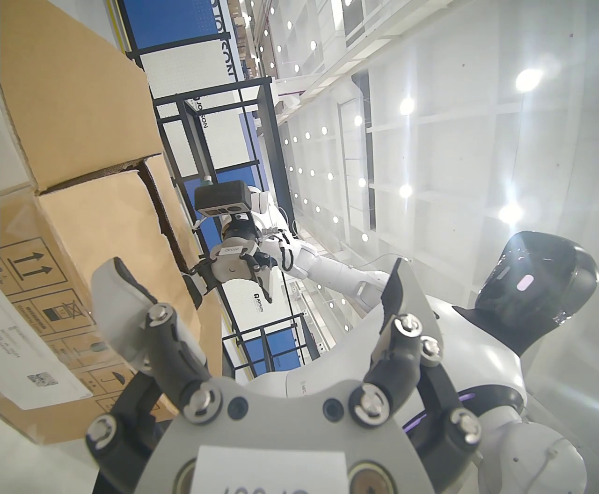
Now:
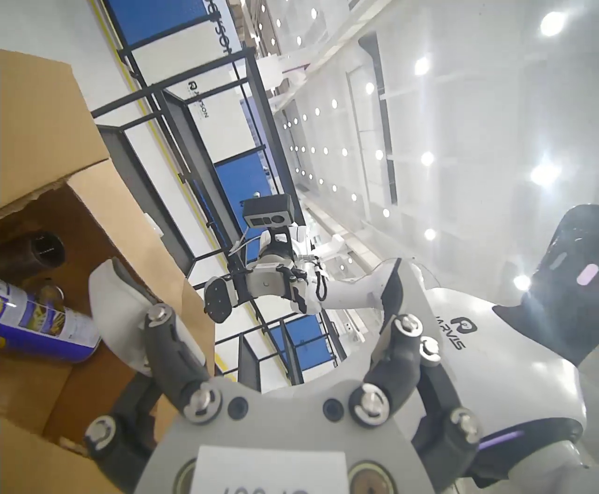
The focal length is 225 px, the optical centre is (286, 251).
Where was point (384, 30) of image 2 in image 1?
[376, 70]
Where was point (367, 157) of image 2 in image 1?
[351, 183]
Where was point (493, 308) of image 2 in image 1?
[455, 308]
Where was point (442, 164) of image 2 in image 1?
[418, 197]
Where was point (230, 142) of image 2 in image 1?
[226, 153]
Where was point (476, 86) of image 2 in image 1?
[453, 130]
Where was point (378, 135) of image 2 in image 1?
[363, 164]
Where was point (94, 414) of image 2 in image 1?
hidden
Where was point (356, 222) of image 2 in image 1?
[335, 243]
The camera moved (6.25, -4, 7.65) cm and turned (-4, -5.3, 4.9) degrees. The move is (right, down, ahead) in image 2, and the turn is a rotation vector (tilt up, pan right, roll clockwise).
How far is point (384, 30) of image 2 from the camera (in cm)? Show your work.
Same point in image 1: (376, 70)
Lens distortion: too large to triangulate
Estimated depth ~ 421.3 cm
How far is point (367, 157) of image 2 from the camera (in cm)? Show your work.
Same point in image 1: (351, 183)
Lens distortion: small
With the camera's turn undone = (351, 183) rotated by (4, 5.3, -4.9) degrees = (369, 156)
Shift in x = 369 - 367 = 2 px, too small to triangulate
Estimated depth ~ 590.9 cm
